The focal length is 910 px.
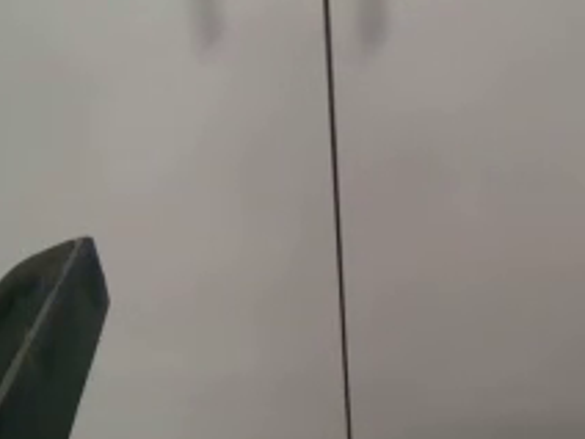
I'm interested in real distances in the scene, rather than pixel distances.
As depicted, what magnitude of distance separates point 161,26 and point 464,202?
0.573 feet

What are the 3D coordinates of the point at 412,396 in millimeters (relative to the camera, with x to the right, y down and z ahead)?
(78, 113, 564)

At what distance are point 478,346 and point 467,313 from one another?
30 millimetres

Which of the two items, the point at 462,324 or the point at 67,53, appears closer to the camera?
the point at 67,53

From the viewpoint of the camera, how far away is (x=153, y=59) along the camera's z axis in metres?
0.432

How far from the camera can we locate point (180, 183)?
474 millimetres

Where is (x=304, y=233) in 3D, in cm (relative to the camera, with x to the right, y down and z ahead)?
(0.8, 0.8, 48.8)

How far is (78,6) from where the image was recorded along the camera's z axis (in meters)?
0.420

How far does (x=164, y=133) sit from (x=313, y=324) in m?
0.148

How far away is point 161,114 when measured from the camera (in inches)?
17.70

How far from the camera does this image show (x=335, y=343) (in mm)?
539

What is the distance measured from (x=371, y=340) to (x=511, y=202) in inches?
5.00

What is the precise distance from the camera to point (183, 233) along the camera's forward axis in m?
0.495

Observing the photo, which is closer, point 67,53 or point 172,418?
point 67,53

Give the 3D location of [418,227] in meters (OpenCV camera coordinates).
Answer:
(0.069, 0.005, 0.480)

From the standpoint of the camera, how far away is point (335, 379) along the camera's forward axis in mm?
558

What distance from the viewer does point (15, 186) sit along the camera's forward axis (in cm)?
48.5

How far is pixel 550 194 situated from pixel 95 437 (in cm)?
34.7

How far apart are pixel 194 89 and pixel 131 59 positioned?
0.032 m

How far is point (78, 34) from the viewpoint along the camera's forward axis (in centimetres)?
42.8
